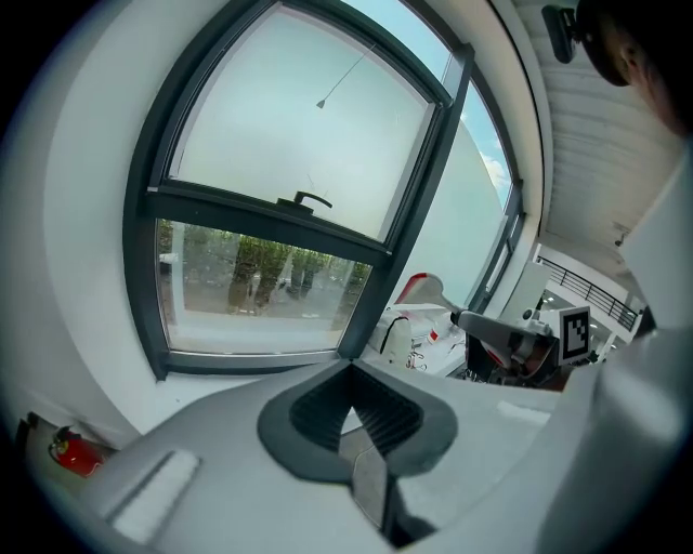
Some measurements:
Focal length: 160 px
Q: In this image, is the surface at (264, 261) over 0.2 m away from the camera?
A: yes
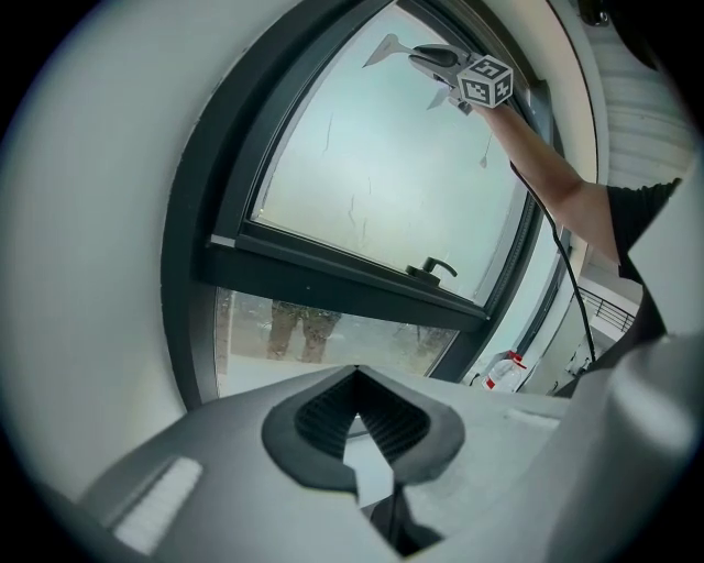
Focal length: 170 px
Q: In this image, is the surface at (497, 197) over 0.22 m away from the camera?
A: yes
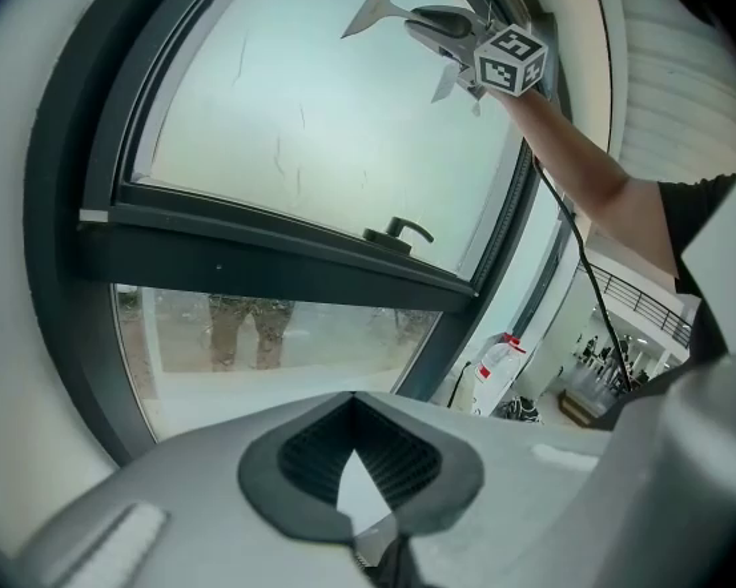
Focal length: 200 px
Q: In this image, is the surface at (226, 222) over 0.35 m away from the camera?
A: no
